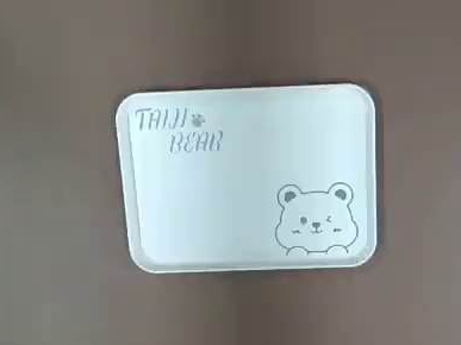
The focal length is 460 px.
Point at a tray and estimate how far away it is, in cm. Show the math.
Location: (255, 177)
Endpoints: (122, 182), (375, 174)
Size in pixels = √((375 - 122)² + (182 - 174)²) = 253 px
Real size ≈ 31.0 cm
Depth = focal length × real size / size in pixels = 460 × 31.0 / 253 = 56.4 cm
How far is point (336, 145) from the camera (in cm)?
55.4
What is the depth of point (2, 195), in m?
0.575
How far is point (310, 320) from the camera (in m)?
0.594
